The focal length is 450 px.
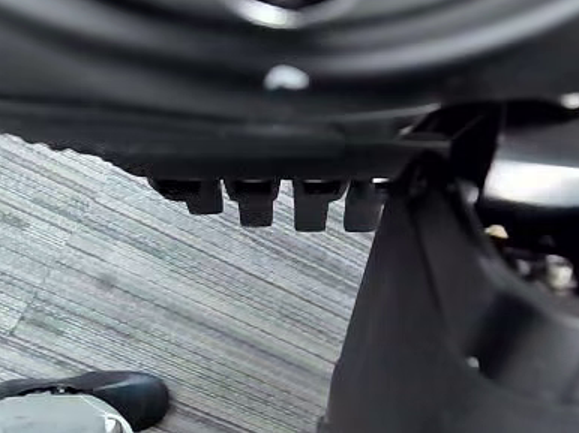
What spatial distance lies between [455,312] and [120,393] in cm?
50.1

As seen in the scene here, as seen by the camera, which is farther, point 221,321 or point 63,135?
point 221,321

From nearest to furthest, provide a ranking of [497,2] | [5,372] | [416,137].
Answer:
[497,2] → [416,137] → [5,372]

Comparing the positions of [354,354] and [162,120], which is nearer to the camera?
[162,120]

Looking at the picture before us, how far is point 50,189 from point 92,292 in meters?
0.13

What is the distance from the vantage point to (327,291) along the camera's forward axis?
1.984 feet

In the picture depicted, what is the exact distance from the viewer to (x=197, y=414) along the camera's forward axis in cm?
52.9

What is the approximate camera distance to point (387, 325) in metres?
0.06

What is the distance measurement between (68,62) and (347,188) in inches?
2.98

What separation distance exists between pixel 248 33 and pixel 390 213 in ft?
0.11

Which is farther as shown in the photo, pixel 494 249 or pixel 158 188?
pixel 158 188

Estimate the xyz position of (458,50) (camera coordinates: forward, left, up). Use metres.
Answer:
(0.045, -0.017, 0.016)

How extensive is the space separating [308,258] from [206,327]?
0.16m

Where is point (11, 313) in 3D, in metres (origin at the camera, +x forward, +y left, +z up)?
(0.489, 0.306, -0.108)

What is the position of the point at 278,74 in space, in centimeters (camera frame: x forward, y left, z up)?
(4.8, 0.1, 1.5)

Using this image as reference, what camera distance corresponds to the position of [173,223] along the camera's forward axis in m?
0.56

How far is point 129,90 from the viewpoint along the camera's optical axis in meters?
0.05

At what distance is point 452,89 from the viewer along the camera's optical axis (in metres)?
0.05

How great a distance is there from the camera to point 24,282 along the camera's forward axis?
1.634ft

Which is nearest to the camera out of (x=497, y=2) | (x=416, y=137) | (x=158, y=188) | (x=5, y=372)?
(x=497, y=2)

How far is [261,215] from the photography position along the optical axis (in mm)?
131

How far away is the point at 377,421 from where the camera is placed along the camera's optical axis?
0.208ft

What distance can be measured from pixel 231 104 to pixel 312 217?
86mm
